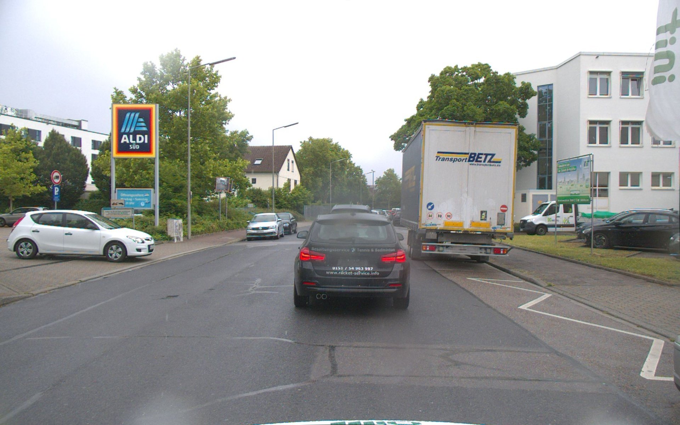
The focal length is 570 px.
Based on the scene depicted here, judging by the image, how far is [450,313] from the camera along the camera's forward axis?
8.50m

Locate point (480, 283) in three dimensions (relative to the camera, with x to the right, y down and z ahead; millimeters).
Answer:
(2999, 1569, 12675)

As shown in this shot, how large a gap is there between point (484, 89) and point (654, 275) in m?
34.0

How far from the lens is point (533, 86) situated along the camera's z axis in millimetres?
49171

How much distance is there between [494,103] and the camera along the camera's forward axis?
48191 millimetres

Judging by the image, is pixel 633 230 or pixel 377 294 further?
pixel 633 230

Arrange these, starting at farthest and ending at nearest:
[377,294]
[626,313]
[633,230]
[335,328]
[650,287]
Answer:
1. [633,230]
2. [650,287]
3. [626,313]
4. [377,294]
5. [335,328]

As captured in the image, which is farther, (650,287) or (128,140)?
(128,140)

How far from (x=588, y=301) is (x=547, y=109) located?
158ft

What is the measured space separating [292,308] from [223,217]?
30811mm

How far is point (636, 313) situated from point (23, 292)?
1142 centimetres

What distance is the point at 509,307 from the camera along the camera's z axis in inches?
375

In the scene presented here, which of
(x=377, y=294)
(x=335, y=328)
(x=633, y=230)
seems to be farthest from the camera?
(x=633, y=230)

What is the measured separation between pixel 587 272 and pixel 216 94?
31.8 meters

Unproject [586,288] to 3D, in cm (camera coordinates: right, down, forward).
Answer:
(504, 159, 1196)

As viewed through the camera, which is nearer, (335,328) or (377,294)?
(335,328)

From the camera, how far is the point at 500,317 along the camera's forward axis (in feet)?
27.7

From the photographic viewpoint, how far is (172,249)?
77.6 ft

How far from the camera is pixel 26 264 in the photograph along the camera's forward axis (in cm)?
1626

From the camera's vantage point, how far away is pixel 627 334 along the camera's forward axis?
25.3ft

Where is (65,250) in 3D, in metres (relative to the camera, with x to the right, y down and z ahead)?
(-8.53, 1.21, 17.42)

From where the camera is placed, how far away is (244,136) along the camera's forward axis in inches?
1873

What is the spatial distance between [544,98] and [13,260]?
1938 inches
